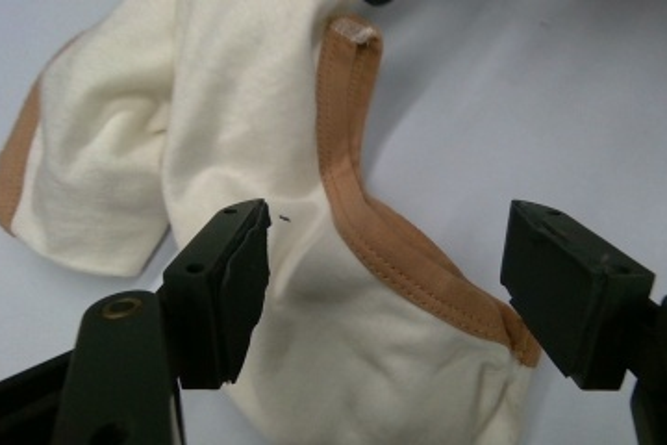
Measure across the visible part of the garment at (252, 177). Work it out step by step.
Real size ≈ 18.5 cm
Edge pixels: (78, 38), (523, 395)
Apparent size = √((523 − 78)² + (395 − 38)²) = 571 px
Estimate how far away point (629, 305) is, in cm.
6.6
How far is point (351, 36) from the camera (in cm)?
12.3
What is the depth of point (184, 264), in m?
0.070
